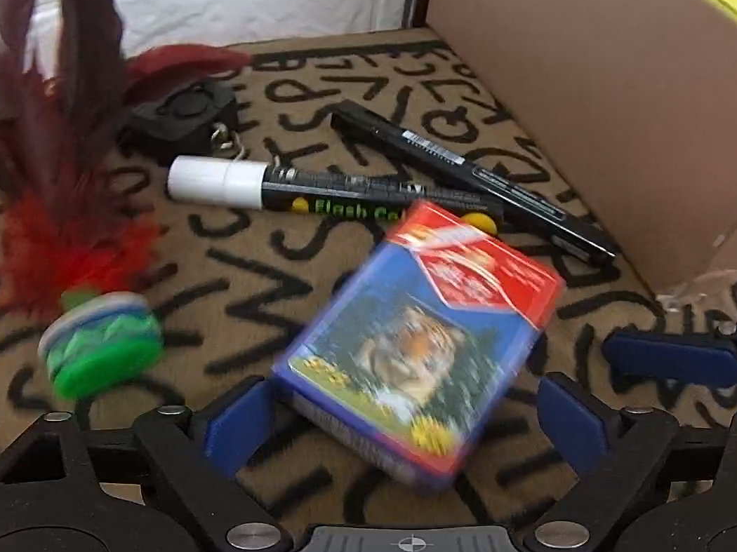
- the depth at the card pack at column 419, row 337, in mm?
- 160 mm
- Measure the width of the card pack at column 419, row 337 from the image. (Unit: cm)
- 5.9 cm
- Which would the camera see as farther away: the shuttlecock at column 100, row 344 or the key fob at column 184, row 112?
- the key fob
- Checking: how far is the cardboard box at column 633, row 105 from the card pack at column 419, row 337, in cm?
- 13.1 cm
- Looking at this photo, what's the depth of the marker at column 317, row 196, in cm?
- 20.6 cm
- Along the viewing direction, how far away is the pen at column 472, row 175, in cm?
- 22.4 cm
